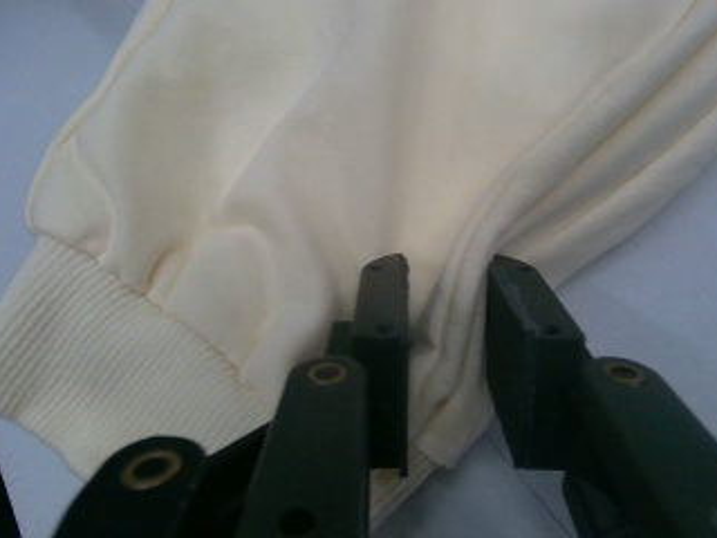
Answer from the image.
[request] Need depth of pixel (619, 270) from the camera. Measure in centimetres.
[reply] 11.0 centimetres or so.
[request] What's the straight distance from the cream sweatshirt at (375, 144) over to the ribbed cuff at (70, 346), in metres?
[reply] I'd say 0.075 metres.
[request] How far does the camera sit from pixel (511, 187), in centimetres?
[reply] The depth is 9.0 centimetres.
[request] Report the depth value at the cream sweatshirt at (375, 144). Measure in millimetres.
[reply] That's 105 millimetres.
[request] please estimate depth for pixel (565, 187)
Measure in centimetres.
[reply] Roughly 9.2 centimetres from the viewpoint.
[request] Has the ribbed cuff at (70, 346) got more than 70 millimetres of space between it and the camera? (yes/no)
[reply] Yes
